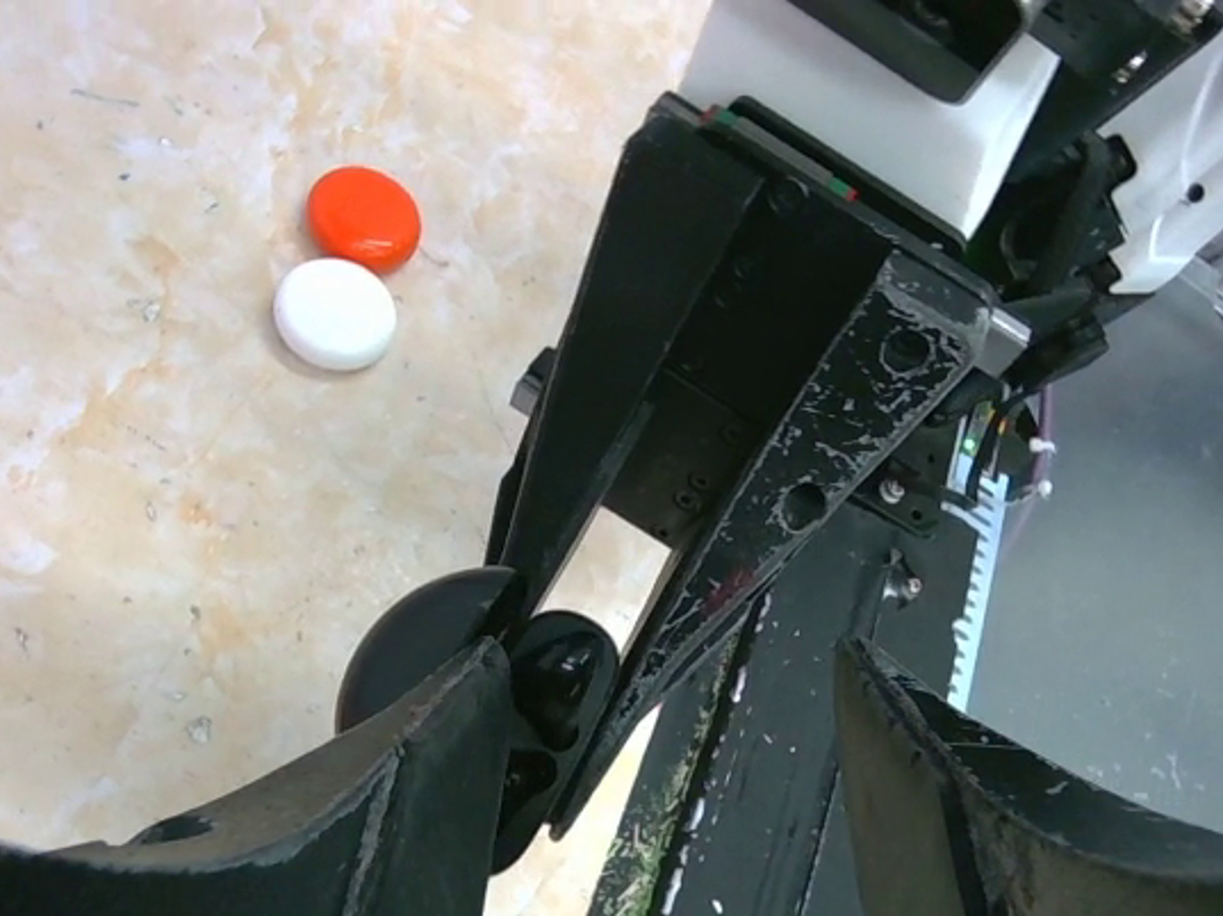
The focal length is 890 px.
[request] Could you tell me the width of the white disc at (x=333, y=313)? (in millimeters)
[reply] 48 mm
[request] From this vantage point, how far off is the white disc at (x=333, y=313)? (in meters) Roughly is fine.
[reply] 0.37 m
